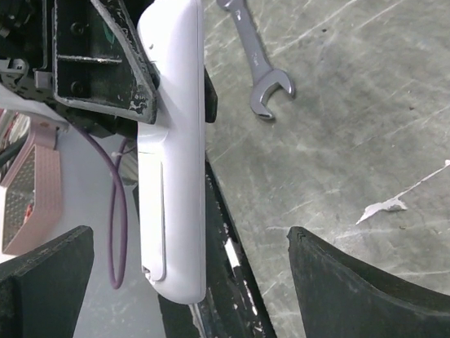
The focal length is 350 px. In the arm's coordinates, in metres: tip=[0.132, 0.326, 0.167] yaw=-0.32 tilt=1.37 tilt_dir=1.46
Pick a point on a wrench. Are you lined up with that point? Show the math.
Wrench: at (269, 77)
Going straight down, the gripper lands at: (355, 277)
Offset right in the image ≈ -0.046 m
Offset up in the image ≈ 0.196 m
Image right, in the arm's axes = (cos(yaw), sin(yaw)) = (cos(-0.32), sin(-0.32)) = (0.949, -0.315)
Image up, in the arm's axes = (-sin(yaw), cos(yaw)) = (0.315, 0.949)
Move = offset right * image right + offset up * image up = -0.046 * (0.949, -0.315) + 0.196 * (0.315, 0.949) = (0.018, 0.200) m
New position = tip + move = (0.132, 0.326) + (0.018, 0.200) = (0.150, 0.526) m
Distance to move = sqrt(0.018^2 + 0.200^2) = 0.201 m
Lined up (within 0.02 m)? 0.201 >= 0.02, so no
